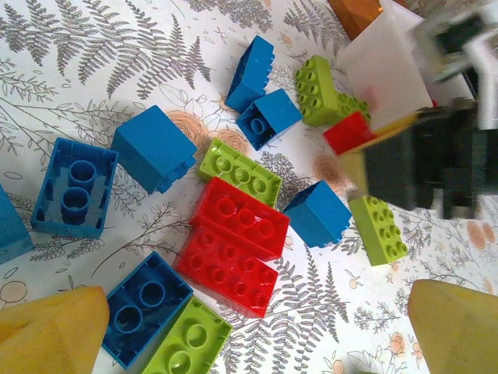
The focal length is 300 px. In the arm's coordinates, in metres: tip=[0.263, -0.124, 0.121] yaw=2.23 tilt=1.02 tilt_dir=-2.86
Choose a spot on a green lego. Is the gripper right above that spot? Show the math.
Green lego: pixel (191, 347)
Spot straight below the gripper: (175, 316)
Gap right in the image: about 0.014 m
Gap up in the image: about -0.015 m
Image right, in the arm's axes = (cos(yaw), sin(yaw)) = (cos(2.23), sin(2.23)) = (-0.612, 0.790)
Image up, in the arm's axes = (-sin(yaw), cos(yaw)) = (-0.790, -0.612)
Move = gap right * image right + gap up * image up = 0.014 * (-0.612, 0.790) + (-0.015) * (-0.790, -0.612) = (0.003, 0.020) m
Goal = tip + move = (0.263, -0.124) + (0.003, 0.020) = (0.266, -0.104) m
Distance to move = sqrt(0.003^2 + 0.020^2) = 0.02022 m
Lined up (within 0.02 m)? 0.02022 >= 0.02, so no
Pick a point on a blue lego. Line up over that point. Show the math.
Blue lego: pixel (75, 192)
Spot straight below the gripper: (175, 316)
Gap right in the image: about -0.060 m
Gap up in the image: about 0.059 m
Image right, in the arm's axes = (cos(yaw), sin(yaw)) = (cos(2.23), sin(2.23)) = (-0.612, 0.790)
Image up, in the arm's axes = (-sin(yaw), cos(yaw)) = (-0.790, -0.612)
Move = gap right * image right + gap up * image up = -0.060 * (-0.612, 0.790) + 0.059 * (-0.790, -0.612) = (-0.010, -0.084) m
Goal = tip + move = (0.263, -0.124) + (-0.010, -0.084) = (0.253, -0.208) m
Distance to move = sqrt((-0.010)^2 + (-0.084)^2) = 0.085 m
Lined up already (within 0.02 m)? 0.085 >= 0.02, so no
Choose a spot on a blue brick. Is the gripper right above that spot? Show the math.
Blue brick: pixel (156, 152)
Spot straight below the gripper: (175, 316)
Gap right in the image: about -0.024 m
Gap up in the image: about 0.088 m
Image right, in the arm's axes = (cos(yaw), sin(yaw)) = (cos(2.23), sin(2.23)) = (-0.612, 0.790)
Image up, in the arm's axes = (-sin(yaw), cos(yaw)) = (-0.790, -0.612)
Move = gap right * image right + gap up * image up = -0.024 * (-0.612, 0.790) + 0.088 * (-0.790, -0.612) = (-0.055, -0.073) m
Goal = tip + move = (0.263, -0.124) + (-0.055, -0.073) = (0.208, -0.197) m
Distance to move = sqrt((-0.055)^2 + (-0.073)^2) = 0.091 m
Lined up (within 0.02 m)? 0.091 >= 0.02, so no
